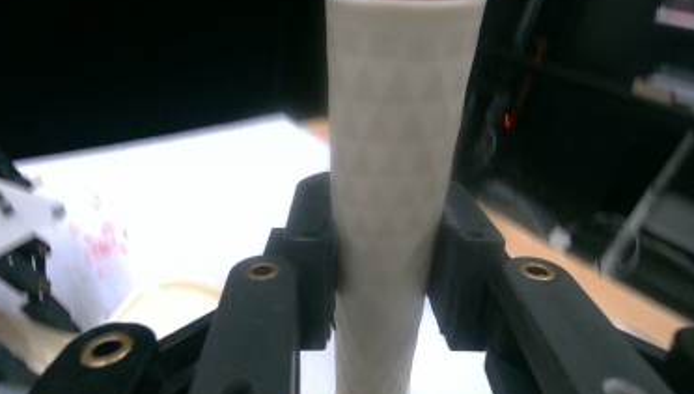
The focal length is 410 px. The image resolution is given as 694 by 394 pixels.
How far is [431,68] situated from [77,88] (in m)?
1.21

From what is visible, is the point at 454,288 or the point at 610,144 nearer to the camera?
the point at 454,288

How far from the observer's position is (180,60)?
1.17 metres

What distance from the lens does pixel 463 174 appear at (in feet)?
6.15

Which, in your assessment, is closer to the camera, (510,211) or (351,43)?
(351,43)

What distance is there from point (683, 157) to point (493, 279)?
1.60 m

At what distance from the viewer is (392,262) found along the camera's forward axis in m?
0.08

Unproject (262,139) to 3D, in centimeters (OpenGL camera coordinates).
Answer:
(-12.3, 8.4, -58.5)

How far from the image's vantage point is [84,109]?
41.22 inches

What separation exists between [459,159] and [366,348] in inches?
71.54

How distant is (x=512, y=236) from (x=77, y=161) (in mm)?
523

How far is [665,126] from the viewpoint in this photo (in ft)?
4.46

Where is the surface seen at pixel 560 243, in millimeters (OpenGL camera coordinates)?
(876, -192, -1663)

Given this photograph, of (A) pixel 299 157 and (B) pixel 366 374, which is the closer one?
(B) pixel 366 374

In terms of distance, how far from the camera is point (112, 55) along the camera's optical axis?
1.04 meters

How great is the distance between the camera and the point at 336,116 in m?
0.07

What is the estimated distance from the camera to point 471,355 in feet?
1.04
